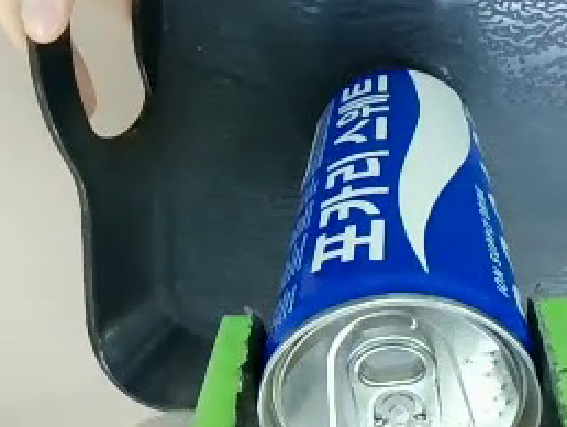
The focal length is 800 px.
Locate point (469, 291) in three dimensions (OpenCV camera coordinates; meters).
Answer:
(0.031, 0.013, 0.130)

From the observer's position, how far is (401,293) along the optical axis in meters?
0.128

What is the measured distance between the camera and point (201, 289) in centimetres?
33.0

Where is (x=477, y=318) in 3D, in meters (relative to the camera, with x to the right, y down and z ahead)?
(0.031, 0.017, 0.126)

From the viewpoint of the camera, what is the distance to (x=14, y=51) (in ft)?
1.456

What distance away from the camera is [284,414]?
0.133 metres

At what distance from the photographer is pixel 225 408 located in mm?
120

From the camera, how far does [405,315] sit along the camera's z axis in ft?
0.428

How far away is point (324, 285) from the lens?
13.7 centimetres

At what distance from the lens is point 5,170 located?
48.0cm

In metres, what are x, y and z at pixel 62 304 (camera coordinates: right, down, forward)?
(-0.149, 0.063, 0.523)

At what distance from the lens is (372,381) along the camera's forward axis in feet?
0.434
